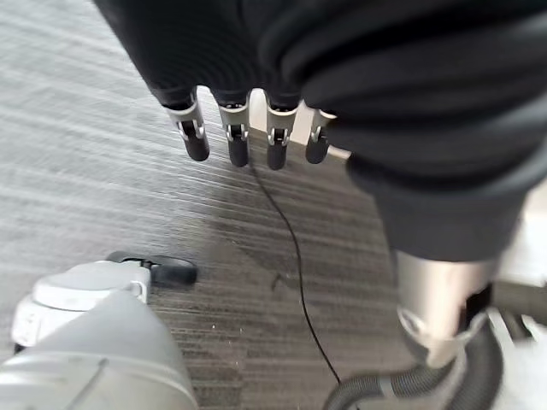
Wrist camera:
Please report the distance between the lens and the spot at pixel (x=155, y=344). 7.5in.
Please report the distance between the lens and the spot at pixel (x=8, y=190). 19.6in.
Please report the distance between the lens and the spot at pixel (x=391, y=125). 2.4in.
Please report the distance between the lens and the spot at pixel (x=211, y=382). 23.7in.
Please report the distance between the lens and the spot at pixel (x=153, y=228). 22.5in.
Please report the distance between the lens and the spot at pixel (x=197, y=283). 23.5in.
